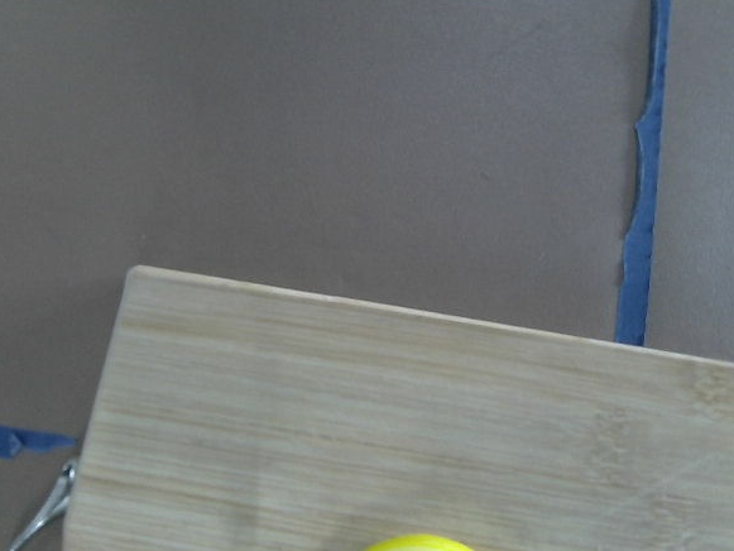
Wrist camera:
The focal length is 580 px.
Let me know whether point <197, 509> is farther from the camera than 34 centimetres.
No
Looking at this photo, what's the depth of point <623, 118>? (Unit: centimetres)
21 centimetres
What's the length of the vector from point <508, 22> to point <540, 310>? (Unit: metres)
0.11 metres
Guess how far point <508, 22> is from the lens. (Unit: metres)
0.21 metres
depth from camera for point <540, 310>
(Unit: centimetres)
20 centimetres
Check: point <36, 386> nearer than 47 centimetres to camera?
Yes
